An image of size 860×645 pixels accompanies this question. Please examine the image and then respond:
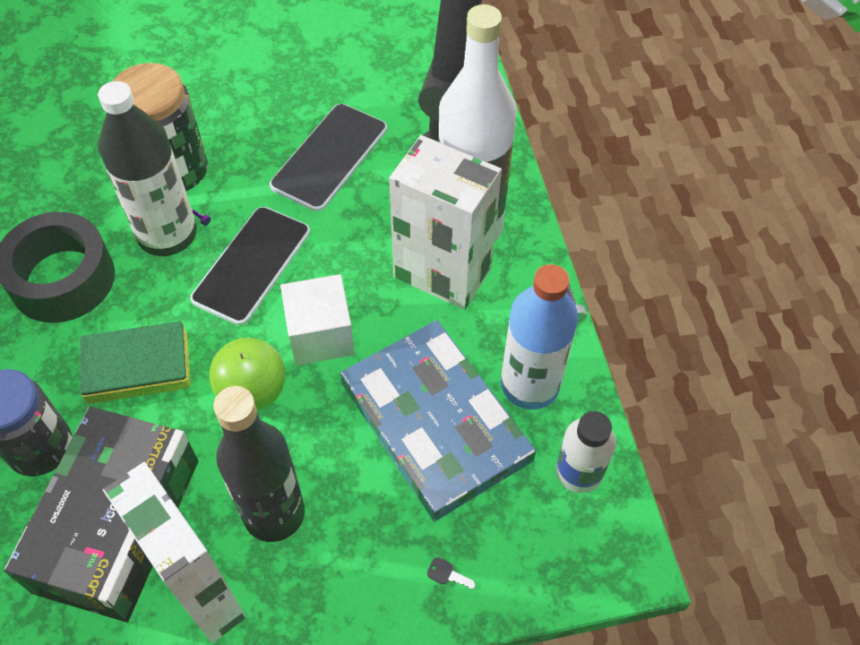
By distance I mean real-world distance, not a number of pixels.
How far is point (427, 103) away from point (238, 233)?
0.258m

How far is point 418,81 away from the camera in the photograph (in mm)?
1228

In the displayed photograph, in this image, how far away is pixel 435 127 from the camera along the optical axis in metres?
1.077

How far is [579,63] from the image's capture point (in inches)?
98.29

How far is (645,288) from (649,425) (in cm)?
33.2

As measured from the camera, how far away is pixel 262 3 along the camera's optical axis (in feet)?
4.269

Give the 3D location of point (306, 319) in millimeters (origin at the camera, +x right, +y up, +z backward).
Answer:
(-123, 3, -969)

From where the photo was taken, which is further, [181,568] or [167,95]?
[167,95]

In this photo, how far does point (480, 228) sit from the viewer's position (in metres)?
0.958

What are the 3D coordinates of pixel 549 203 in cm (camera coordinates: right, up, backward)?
(13.9, 13.8, -112.7)

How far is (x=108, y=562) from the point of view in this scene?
0.831m

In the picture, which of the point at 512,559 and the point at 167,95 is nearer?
the point at 512,559

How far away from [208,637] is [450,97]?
54.2cm

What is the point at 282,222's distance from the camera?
1.100 m

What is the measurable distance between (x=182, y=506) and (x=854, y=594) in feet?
4.495

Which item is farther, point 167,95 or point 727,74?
point 727,74

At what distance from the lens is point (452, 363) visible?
985mm

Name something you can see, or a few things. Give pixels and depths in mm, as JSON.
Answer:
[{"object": "phone", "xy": [328, 157], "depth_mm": 1151}, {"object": "bottle", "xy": [586, 452], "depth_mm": 876}]
